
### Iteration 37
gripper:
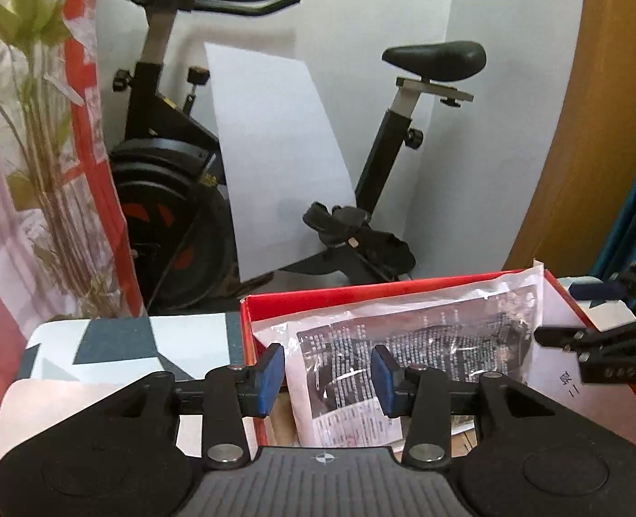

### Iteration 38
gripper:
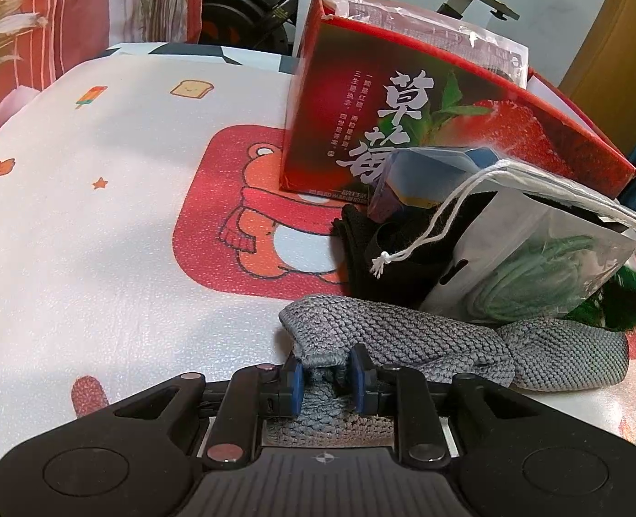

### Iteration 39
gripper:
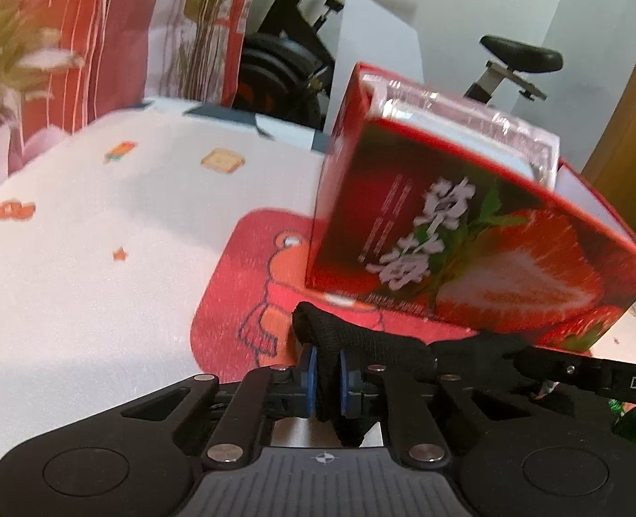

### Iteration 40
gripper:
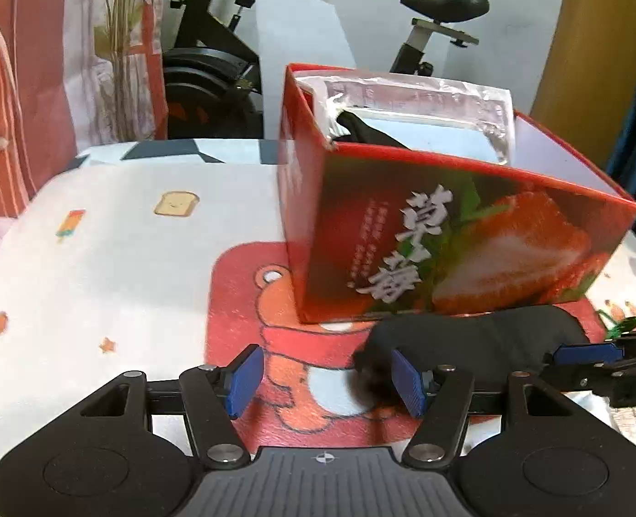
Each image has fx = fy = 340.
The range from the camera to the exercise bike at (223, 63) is 30 inches.
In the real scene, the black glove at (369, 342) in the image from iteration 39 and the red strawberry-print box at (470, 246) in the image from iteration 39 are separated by 4 inches, point to point.
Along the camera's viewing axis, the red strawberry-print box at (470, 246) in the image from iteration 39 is 8 inches out.
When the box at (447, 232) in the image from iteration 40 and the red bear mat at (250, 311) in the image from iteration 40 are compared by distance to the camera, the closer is the box.
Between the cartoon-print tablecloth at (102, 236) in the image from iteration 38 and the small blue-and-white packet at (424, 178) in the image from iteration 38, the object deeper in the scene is the cartoon-print tablecloth.
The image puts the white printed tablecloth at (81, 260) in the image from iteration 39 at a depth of 8 inches.
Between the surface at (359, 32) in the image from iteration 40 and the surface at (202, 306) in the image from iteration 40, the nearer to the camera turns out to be the surface at (202, 306) in the image from iteration 40.
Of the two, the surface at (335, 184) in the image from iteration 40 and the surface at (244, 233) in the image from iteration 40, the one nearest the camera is the surface at (335, 184) in the image from iteration 40.
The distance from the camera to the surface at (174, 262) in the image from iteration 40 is 10 inches.
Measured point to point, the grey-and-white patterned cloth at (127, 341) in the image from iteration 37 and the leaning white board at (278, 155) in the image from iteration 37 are 21 inches apart.
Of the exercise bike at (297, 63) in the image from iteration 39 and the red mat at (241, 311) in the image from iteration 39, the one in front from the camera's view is the red mat.
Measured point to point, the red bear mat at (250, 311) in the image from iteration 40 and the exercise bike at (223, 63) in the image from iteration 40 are 31 inches apart.
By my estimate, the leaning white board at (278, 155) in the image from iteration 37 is 29 inches from the camera.
